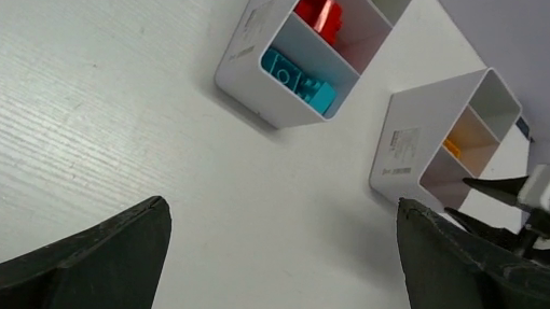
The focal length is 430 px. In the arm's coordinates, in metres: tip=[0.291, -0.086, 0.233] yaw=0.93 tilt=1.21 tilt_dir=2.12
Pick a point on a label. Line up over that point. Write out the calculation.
Label: at (402, 150)
Spot straight below the gripper: (79, 218)
Gap right in the picture ≈ 0.339 m
Gap up in the picture ≈ 0.088 m
Picture right, in the arm's axes = (cos(yaw), sin(yaw)) = (cos(0.93), sin(0.93)) = (0.598, 0.802)
Picture up, in the arm's axes = (-sin(yaw), cos(yaw)) = (-0.802, 0.598)
Move = gap right × picture right + gap up × picture up = 0.339 × (0.598, 0.802) + 0.088 × (-0.802, 0.598) = (0.132, 0.325) m
Target = tip + move = (0.291, -0.086) + (0.132, 0.325) = (0.423, 0.239) m
Distance to move = √(0.132² + 0.325²) = 0.351 m
Lined up to begin with (within 0.02 m)? 0.351 ≥ 0.02, so no
